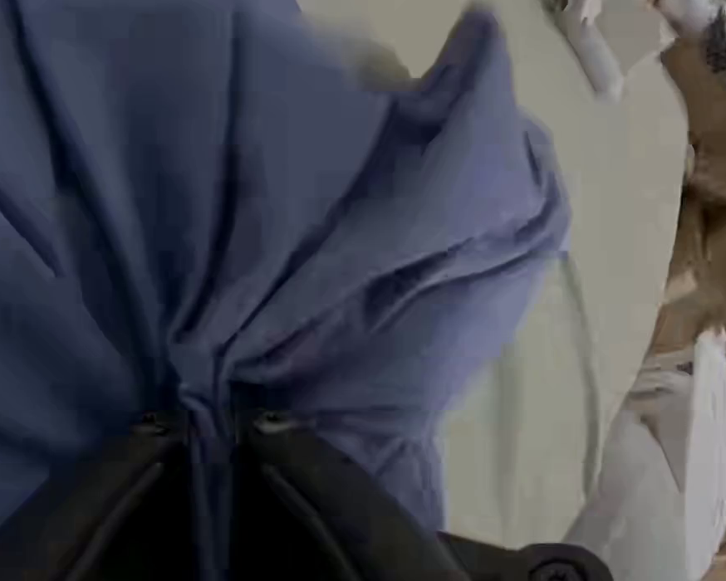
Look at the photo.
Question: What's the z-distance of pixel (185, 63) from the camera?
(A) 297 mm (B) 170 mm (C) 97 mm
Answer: C

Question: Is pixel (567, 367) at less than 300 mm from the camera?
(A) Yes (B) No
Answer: A

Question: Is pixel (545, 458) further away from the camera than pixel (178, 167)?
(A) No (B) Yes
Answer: B

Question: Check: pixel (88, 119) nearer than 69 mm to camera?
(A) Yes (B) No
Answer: B

